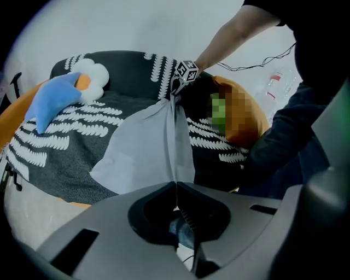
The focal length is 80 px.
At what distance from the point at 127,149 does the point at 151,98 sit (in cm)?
41.6

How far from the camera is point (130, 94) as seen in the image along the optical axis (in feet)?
1.43

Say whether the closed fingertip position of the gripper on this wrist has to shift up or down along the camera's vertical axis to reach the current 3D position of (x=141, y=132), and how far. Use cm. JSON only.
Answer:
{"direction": "up", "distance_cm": 8.1}

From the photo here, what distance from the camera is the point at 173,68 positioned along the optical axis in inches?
16.30

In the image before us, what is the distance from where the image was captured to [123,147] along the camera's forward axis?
203 mm

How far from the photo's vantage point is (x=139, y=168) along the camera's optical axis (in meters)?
0.18

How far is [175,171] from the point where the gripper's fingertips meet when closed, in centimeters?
10.5

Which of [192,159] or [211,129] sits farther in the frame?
[211,129]

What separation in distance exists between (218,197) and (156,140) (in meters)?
0.21

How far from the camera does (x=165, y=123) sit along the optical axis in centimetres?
29.6

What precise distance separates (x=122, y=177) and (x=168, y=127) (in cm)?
20.8

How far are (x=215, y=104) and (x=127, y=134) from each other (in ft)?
1.71

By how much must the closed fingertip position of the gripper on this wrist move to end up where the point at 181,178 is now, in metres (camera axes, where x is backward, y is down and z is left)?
(-0.099, 0.044, -0.009)

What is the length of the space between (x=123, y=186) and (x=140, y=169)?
0.180 feet

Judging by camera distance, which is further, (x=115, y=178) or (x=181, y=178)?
(x=181, y=178)

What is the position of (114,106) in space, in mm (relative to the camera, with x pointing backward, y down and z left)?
(-328, -169, 288)

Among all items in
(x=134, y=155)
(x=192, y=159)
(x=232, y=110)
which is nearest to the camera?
(x=134, y=155)

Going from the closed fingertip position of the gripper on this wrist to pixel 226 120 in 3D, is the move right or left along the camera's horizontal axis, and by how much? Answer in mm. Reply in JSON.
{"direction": "right", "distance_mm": 221}

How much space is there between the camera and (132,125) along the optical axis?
249mm

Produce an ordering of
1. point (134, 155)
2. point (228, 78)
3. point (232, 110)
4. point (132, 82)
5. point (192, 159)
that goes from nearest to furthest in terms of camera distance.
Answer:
point (134, 155) < point (192, 159) < point (232, 110) < point (132, 82) < point (228, 78)

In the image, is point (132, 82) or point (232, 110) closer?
point (232, 110)

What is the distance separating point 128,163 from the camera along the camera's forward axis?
0.596 ft

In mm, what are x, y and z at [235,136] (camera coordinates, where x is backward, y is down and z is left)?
(-301, -19, -254)

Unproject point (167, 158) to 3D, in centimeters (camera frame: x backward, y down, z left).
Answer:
(-22.4, 4.6, 2.0)

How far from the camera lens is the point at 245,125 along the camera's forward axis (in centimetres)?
27.6

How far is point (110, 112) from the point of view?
0.952 feet

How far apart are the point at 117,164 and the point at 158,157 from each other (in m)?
0.11
